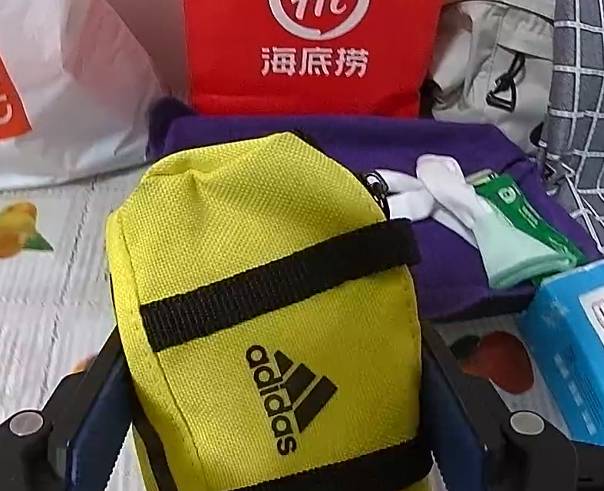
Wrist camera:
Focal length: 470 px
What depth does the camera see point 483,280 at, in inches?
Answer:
14.2 inches
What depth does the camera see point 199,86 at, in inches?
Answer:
16.2 inches
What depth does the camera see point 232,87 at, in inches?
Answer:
16.3 inches
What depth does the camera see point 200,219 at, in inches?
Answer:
3.8 inches
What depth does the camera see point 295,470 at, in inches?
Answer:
3.5 inches
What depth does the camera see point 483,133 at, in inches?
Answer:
17.8 inches
